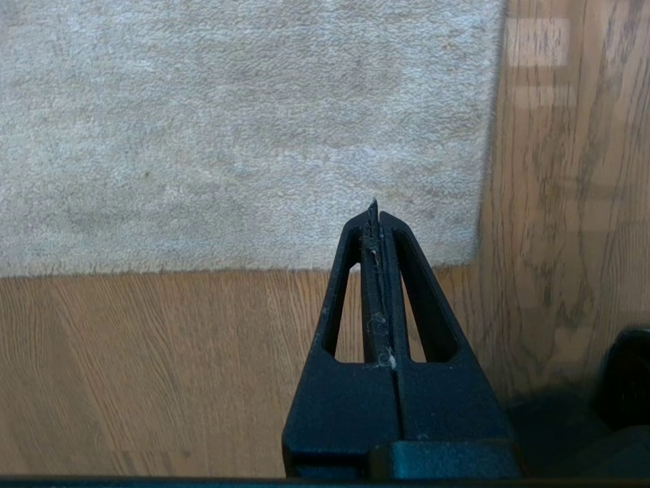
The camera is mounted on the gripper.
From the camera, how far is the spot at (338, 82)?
about 41 centimetres
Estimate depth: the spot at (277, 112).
about 42 centimetres
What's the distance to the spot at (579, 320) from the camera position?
about 51 centimetres
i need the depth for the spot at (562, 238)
about 47 centimetres
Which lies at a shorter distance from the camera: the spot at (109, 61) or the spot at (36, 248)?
the spot at (109, 61)
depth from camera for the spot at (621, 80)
about 40 centimetres
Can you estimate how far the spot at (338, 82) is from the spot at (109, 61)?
about 22 centimetres
